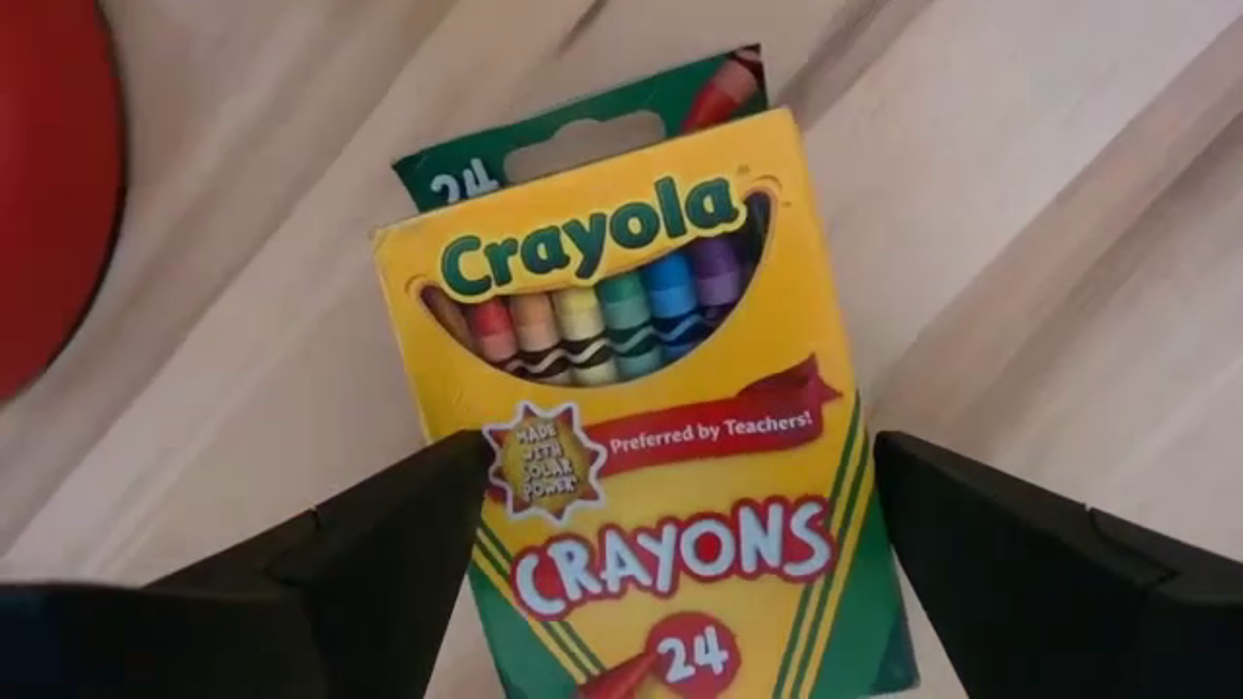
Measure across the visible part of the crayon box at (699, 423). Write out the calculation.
Actual size ≈ 6.0 cm
Opposite edges: (490, 476), (854, 385)
Size in the image = √((854 − 490)² + (476 − 385)²) = 375 px
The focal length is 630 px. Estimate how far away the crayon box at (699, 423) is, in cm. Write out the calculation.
Depth = focal length × actual size / size in the image = 630 × 6.0 / 375 = 10.1 cm
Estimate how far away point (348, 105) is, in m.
0.13
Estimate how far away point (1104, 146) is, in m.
0.12
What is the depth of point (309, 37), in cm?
12.4
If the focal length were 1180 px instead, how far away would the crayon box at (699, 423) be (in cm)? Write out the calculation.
Depth = focal length × actual size / size in the image = 1180 × 6.0 / 375 = 18.9 cm
